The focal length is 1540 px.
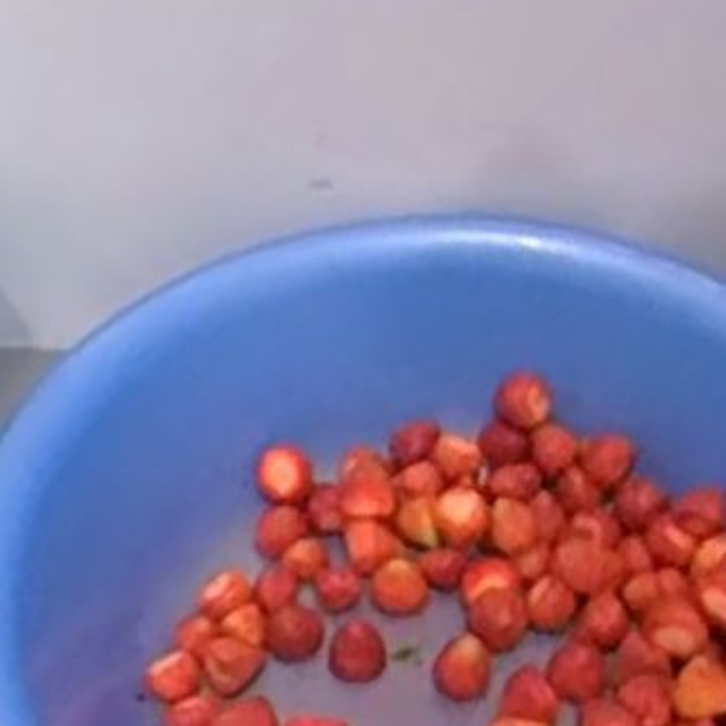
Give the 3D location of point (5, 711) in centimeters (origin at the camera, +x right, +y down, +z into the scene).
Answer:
(-13.5, 13.2, 58.3)

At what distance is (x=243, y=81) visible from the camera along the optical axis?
2.731 ft

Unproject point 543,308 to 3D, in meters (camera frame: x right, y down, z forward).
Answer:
(0.090, -0.027, 0.767)

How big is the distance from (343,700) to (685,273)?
0.865ft

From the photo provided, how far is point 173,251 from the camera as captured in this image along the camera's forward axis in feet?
2.880

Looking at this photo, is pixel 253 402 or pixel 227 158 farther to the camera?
pixel 227 158

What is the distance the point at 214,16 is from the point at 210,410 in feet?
0.688

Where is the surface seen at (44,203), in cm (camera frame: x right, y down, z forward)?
(-17.2, -8.6, 84.2)

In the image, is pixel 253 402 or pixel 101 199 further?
pixel 101 199

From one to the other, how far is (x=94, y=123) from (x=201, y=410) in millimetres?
183

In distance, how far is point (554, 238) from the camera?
2.526 ft

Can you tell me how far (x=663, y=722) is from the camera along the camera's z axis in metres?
0.682

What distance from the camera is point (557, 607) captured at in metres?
0.719

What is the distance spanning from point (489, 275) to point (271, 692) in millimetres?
230

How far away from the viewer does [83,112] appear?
830 millimetres

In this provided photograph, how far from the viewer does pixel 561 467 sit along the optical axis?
78.7 centimetres

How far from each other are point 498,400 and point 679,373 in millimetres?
96

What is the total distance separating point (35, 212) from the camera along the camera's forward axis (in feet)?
2.765

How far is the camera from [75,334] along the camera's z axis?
879mm

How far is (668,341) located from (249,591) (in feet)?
0.772
